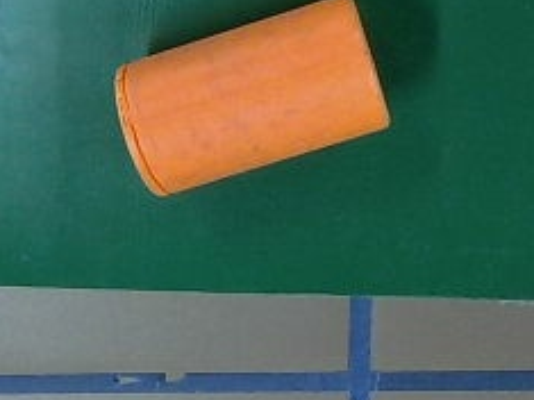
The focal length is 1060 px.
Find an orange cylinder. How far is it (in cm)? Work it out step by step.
Pixel: (278, 87)
Edges: (126, 135), (371, 59)
Apparent size = √((371 − 126)² + (135 − 59)²) = 257 px
Real size ≈ 8.2 cm
Depth = focal length × real size ÷ apparent size = 1060 × 8.2 ÷ 257 = 33.8 cm
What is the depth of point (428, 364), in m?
0.476
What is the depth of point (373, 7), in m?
0.358
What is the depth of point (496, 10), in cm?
35.6
